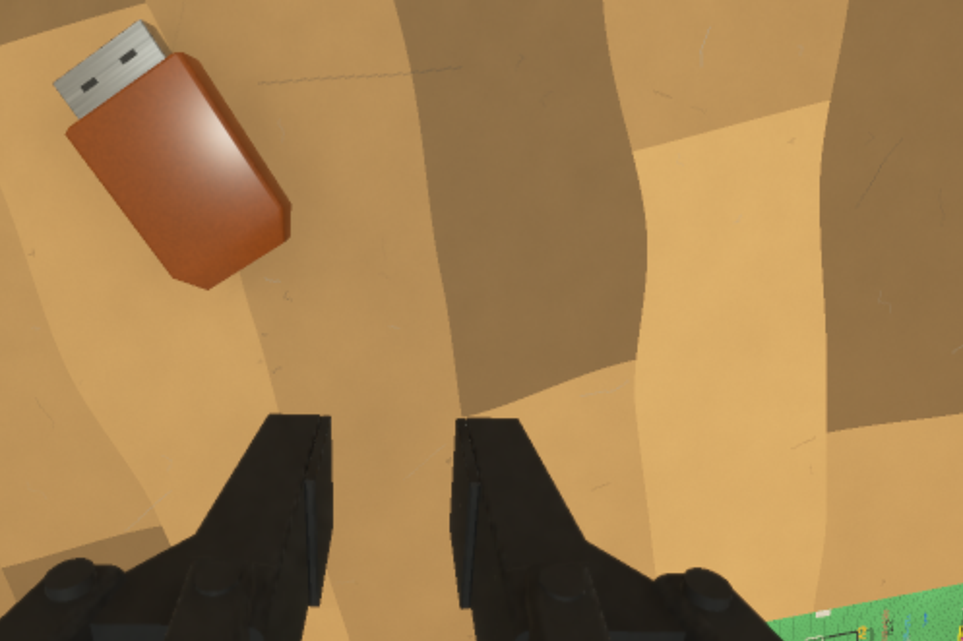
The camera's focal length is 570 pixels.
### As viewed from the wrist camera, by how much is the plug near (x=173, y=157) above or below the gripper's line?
It's 2.1 inches up.

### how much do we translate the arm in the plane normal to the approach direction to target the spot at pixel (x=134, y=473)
2.7 inches left and 1.0 inches down.

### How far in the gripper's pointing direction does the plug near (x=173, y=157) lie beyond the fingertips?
Estimated 1.1 inches.

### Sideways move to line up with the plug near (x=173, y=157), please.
Approximately 1.7 inches left.

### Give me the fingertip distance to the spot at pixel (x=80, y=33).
It's 4.2 inches.

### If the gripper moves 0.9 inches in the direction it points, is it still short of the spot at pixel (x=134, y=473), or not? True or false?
True

